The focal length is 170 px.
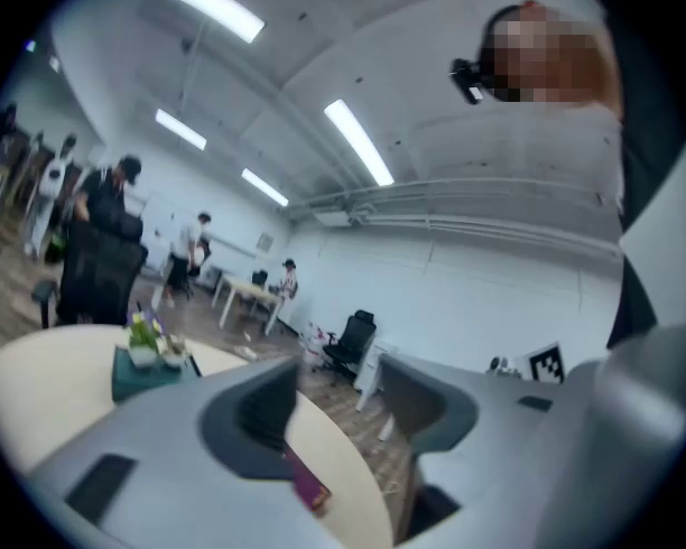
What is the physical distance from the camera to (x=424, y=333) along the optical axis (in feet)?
7.78

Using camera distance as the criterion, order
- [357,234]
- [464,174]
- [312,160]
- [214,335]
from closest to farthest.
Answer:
[214,335], [464,174], [312,160], [357,234]

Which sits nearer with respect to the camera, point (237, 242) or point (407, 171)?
point (407, 171)

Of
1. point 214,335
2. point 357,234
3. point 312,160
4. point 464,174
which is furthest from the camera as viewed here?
point 357,234

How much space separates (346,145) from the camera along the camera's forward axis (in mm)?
2491

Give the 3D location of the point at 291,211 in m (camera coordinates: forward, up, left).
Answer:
(4.719, 1.902, 1.526)

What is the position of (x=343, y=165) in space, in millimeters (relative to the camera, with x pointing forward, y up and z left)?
(2728, 1992, -17)

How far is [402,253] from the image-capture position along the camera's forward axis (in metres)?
3.03

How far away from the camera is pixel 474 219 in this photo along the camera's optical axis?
1.93 meters

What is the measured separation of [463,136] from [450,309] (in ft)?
8.42

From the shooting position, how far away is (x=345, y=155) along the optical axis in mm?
2712

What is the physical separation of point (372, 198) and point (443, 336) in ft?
9.16

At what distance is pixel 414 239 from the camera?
300.1cm

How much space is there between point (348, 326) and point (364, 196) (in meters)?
2.63

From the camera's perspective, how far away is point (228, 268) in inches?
167.88

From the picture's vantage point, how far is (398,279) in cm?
291.8

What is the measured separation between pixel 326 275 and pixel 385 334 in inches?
75.34

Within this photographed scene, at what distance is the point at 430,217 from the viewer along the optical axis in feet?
7.49

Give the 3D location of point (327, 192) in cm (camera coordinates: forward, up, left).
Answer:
(385.9, 203.0, 36.7)

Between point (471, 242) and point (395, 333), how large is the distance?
197.5 cm

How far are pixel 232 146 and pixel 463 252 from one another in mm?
4922

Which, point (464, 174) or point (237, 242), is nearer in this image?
point (464, 174)

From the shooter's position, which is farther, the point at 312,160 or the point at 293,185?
the point at 293,185
